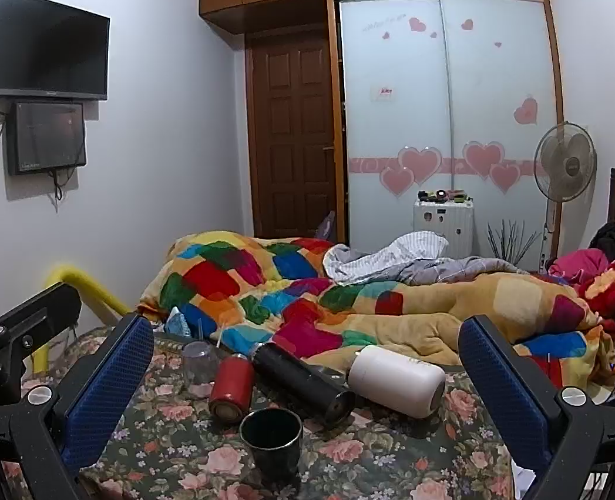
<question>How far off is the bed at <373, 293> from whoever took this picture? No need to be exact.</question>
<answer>41 in</answer>
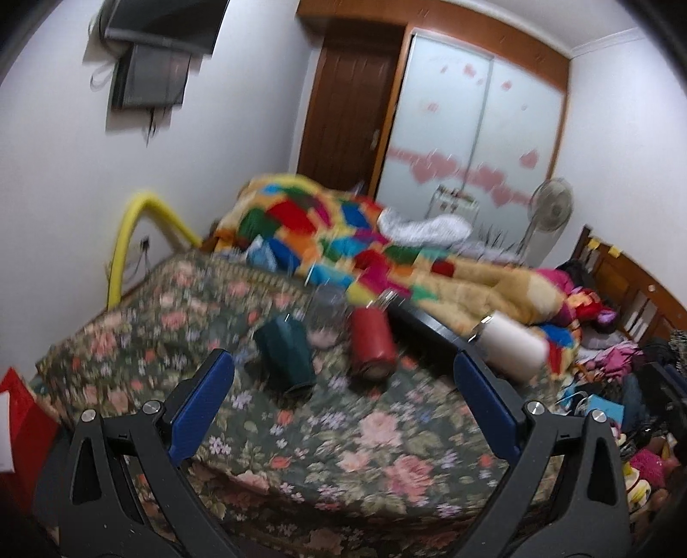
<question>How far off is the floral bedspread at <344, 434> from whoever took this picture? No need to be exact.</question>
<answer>11 in</answer>
